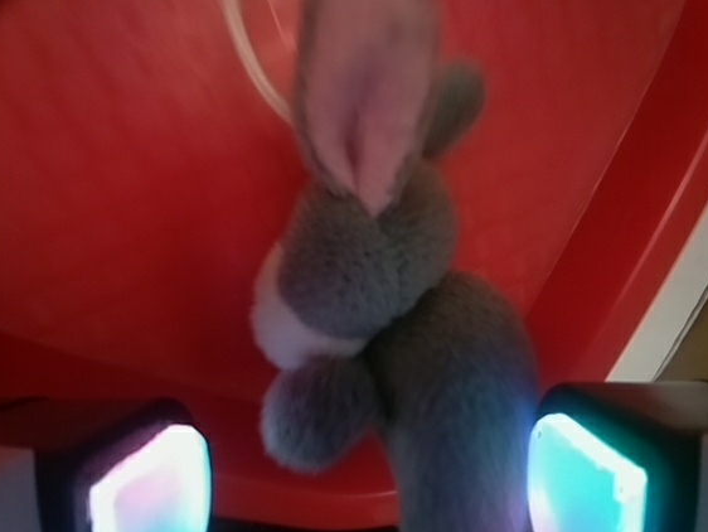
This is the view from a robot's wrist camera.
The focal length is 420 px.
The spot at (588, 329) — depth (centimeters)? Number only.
9.7

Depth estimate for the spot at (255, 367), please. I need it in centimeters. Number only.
9.5

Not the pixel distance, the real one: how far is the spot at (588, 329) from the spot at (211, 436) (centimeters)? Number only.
9.0

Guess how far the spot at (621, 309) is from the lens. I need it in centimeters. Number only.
9.4

